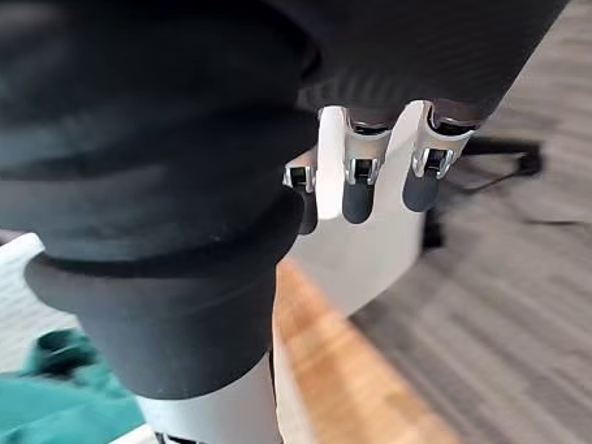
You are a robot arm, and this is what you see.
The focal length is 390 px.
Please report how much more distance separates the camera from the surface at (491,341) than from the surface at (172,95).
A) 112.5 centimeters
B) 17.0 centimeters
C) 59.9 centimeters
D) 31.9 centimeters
C
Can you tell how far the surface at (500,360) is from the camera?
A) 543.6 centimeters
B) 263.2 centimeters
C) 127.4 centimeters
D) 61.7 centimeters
D
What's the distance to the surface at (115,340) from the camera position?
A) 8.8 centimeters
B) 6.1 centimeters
B
